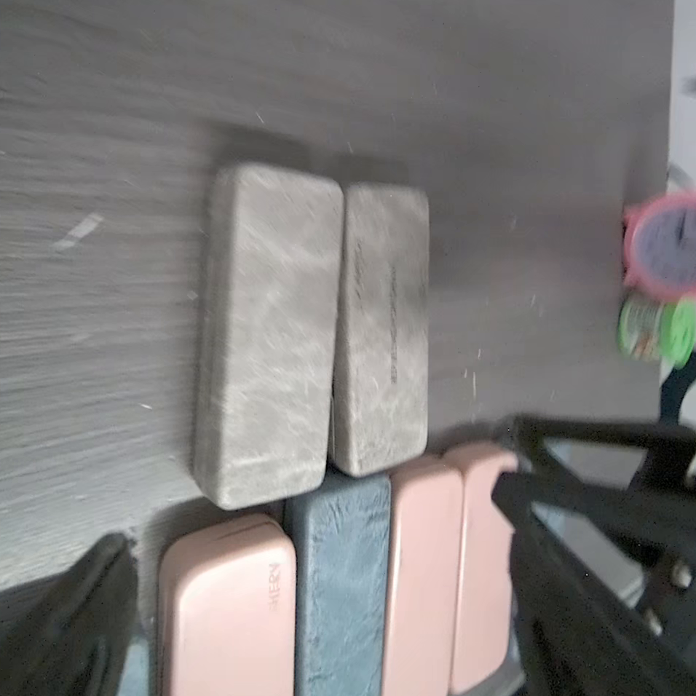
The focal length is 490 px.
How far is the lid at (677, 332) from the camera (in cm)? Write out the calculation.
Real span ≈ 6.5 cm
Opposite edges: (675, 367), (679, 301)
Span in the image = √((679 − 675)² + (367 − 301)²) = 66 px
Distance = focal length × real span ÷ span in the image = 490 × 6.5 ÷ 66 = 48.3 cm
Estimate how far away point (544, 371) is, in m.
0.46
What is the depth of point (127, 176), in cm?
23.3
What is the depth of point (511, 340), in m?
0.42
